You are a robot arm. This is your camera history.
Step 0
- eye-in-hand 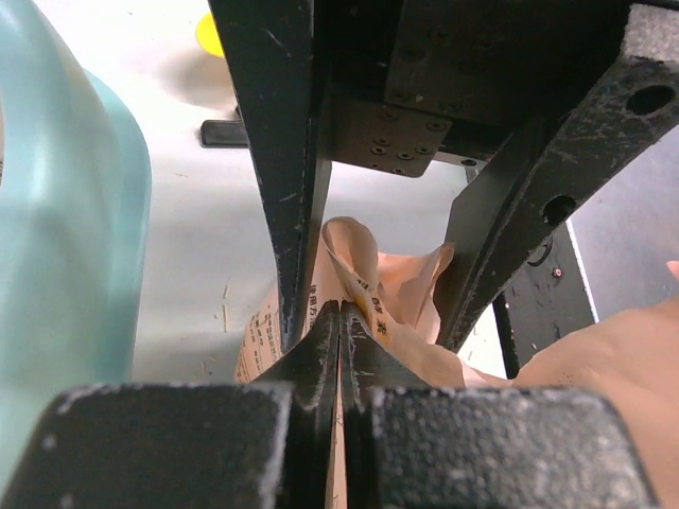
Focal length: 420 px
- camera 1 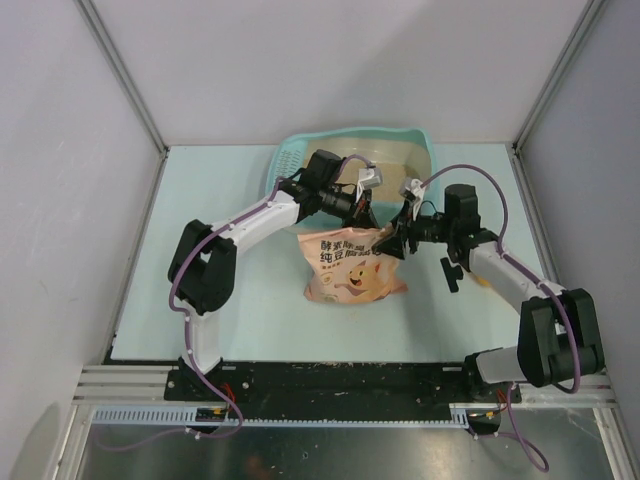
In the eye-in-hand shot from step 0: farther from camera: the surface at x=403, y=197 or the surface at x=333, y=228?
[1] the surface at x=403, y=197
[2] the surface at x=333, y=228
[1]
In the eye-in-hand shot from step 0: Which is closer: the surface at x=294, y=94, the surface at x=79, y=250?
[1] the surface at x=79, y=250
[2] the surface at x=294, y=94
[2]
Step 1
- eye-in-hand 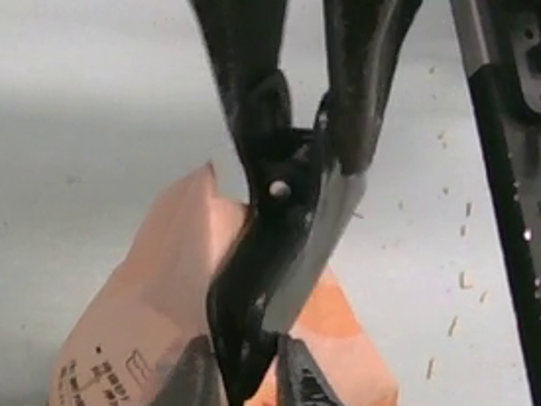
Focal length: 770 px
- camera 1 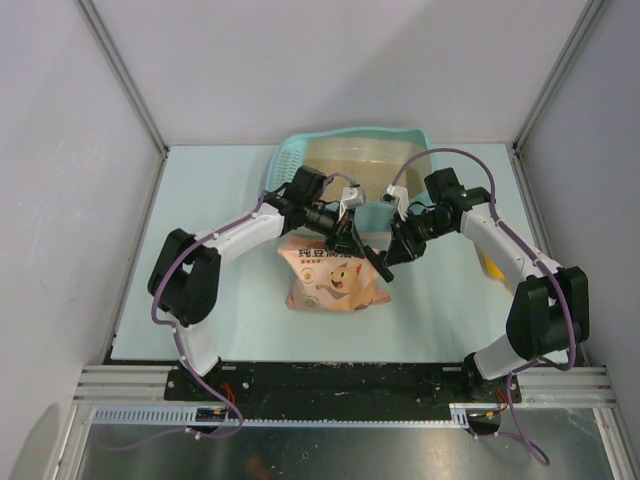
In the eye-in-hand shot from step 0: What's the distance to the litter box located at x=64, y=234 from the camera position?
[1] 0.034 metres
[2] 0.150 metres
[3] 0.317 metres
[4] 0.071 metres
[2]
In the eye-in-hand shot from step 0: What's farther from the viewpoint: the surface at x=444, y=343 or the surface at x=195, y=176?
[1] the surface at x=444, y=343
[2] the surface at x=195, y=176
[2]
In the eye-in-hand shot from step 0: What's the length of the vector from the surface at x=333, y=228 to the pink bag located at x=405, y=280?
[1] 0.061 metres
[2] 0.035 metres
[2]
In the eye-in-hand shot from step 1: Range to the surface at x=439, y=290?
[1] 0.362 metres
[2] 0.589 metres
[1]
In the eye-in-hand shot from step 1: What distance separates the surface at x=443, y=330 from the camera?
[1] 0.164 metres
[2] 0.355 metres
[2]
